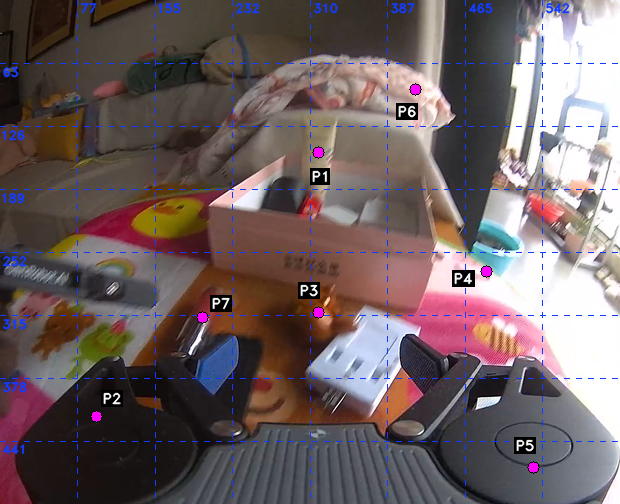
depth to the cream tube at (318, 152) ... 38.2 cm
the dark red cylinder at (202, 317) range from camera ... 21.5 cm
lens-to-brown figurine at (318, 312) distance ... 20.7 cm
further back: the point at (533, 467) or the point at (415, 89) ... the point at (415, 89)
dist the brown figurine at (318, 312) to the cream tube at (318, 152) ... 24.3 cm
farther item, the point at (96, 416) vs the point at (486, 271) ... the point at (486, 271)
